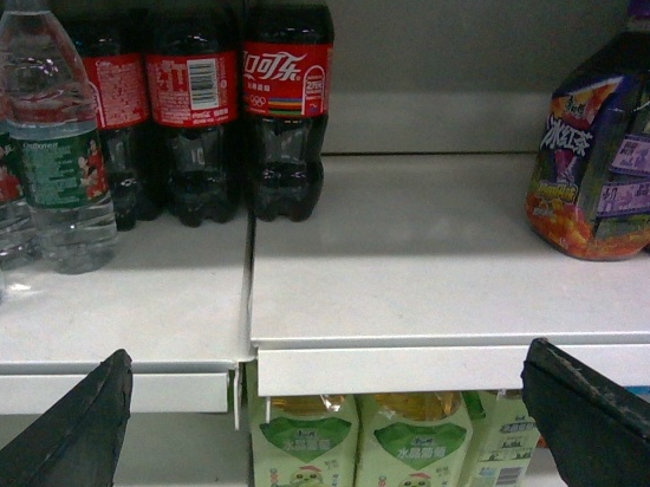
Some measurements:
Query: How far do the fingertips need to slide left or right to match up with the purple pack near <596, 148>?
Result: Looks like 0.223 meters to the right.
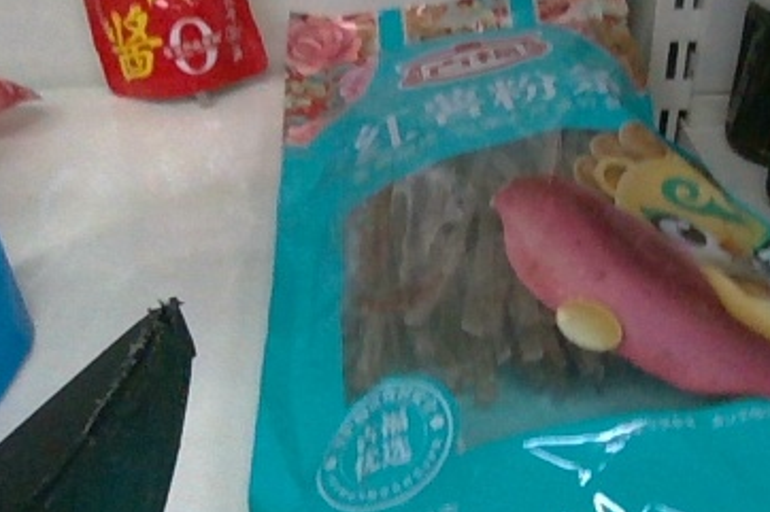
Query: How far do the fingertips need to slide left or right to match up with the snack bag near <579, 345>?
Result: Looks like 0.028 meters to the right.
